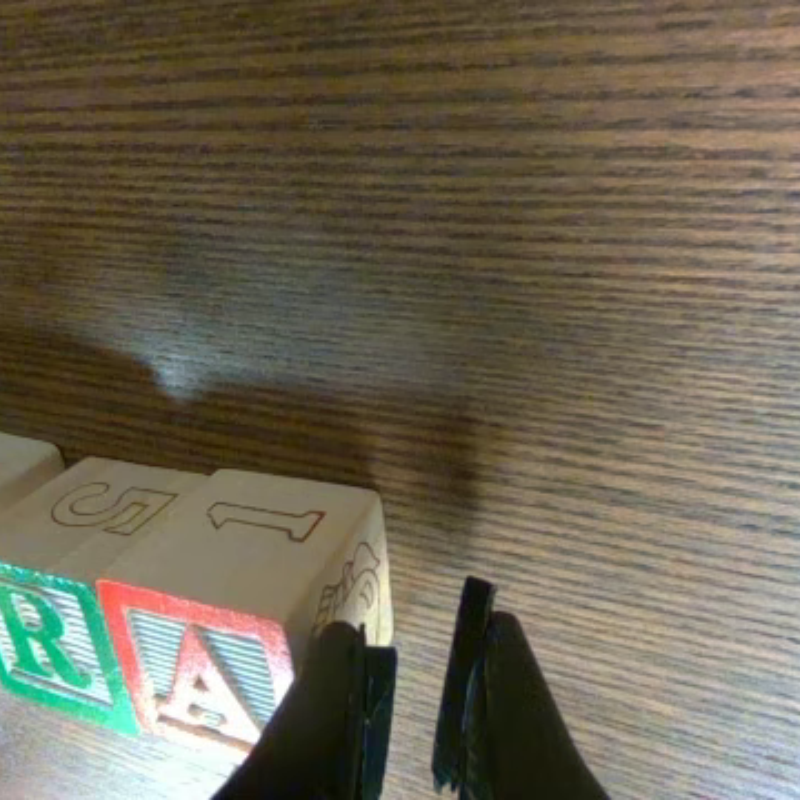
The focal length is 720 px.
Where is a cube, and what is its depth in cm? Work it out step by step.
Location: (263, 565)
Edge pixels: (129, 687), (379, 499)
Apparent span = √((379 − 129)² + (687 − 499)²) = 313 px
True span ≈ 4.5 cm
Depth = focal length × true span ÷ apparent span = 720 × 4.5 ÷ 313 = 10.4 cm
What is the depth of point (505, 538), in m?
0.106
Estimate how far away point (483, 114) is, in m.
0.083
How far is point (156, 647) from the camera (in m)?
0.098
